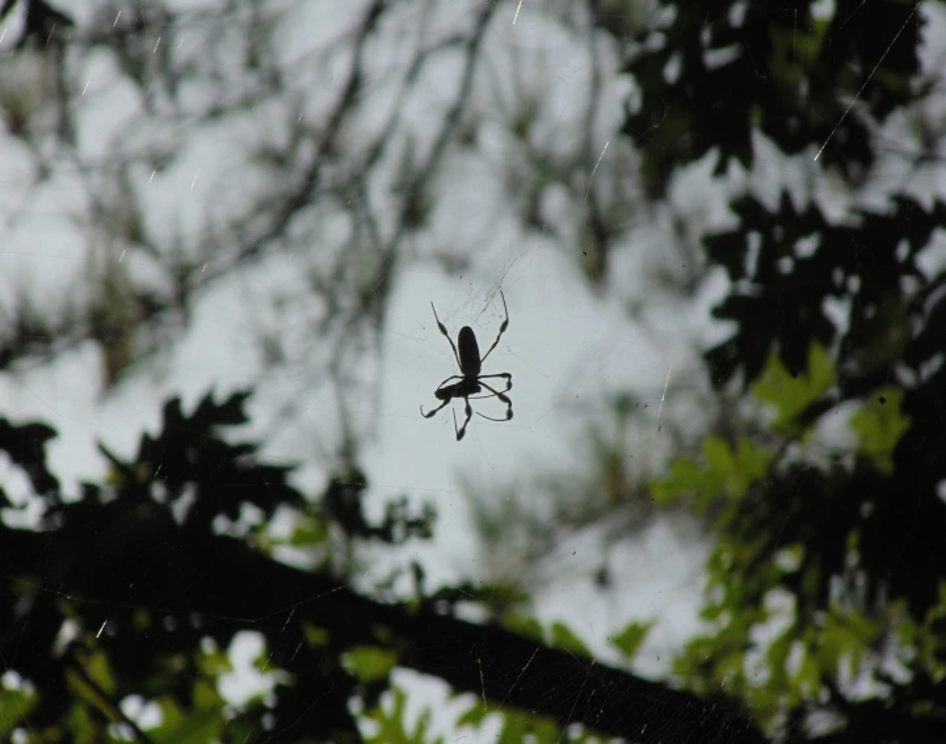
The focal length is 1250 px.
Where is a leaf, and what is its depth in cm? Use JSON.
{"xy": [794, 386], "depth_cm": 124.5}
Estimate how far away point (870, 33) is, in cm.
121.0
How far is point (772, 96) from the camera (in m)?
1.23
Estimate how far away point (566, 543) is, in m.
1.21
